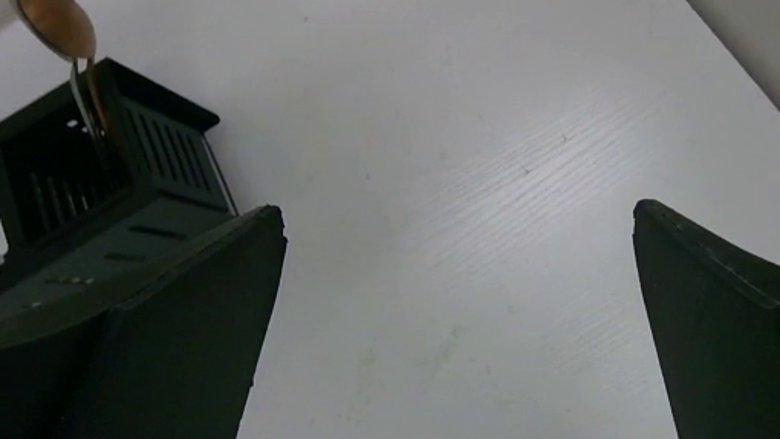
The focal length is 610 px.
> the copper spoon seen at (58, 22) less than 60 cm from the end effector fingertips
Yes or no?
yes
